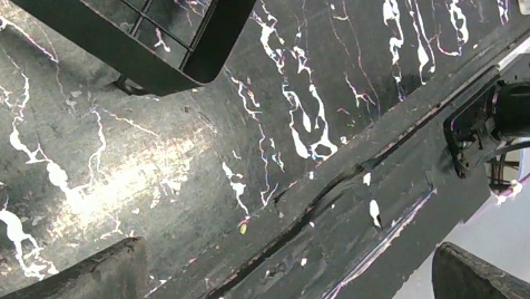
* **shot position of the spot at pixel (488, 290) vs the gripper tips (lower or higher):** lower
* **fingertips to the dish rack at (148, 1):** 206 mm
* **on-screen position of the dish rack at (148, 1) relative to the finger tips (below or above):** above
